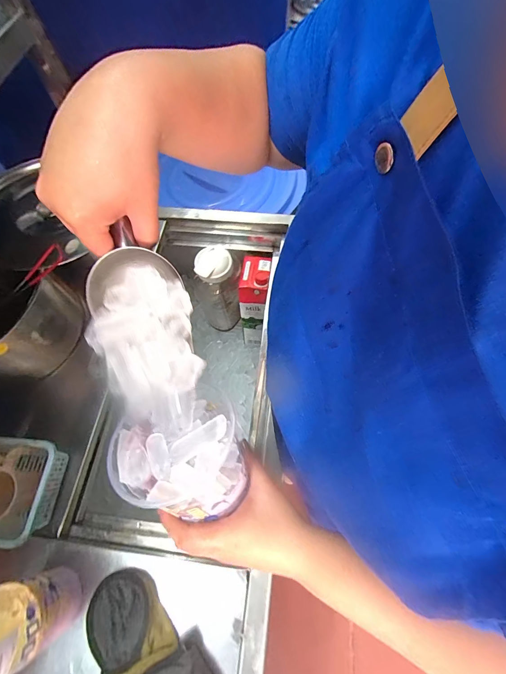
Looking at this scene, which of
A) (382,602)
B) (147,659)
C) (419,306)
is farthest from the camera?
(147,659)

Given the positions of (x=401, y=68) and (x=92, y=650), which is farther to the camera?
(x=92, y=650)

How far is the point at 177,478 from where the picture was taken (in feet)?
0.856

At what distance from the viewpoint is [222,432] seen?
0.920ft

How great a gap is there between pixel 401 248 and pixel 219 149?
0.195m

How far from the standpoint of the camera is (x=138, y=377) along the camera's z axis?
25.1cm

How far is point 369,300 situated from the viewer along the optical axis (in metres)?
0.174

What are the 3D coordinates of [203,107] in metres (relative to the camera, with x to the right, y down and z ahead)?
(-0.037, -0.171, 0.223)

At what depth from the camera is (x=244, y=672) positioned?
336 mm

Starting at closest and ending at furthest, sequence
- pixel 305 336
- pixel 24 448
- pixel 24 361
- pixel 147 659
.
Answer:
1. pixel 305 336
2. pixel 147 659
3. pixel 24 448
4. pixel 24 361

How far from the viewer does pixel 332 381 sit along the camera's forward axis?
0.671ft

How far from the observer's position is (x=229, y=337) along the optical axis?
0.791 metres

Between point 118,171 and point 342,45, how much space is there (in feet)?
0.529

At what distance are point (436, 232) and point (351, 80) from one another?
11.9cm

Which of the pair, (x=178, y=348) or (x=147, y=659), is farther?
(x=147, y=659)

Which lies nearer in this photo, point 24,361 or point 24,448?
point 24,448

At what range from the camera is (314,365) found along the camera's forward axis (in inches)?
8.57

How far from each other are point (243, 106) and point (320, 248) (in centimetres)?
15.6

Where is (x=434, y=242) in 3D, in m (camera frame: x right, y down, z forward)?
(0.085, -0.044, 0.139)

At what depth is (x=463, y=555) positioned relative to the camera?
13.9cm

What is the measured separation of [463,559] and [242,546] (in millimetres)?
192

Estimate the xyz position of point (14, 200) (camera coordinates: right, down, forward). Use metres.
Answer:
(-0.428, -0.246, 0.550)

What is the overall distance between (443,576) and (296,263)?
201 millimetres
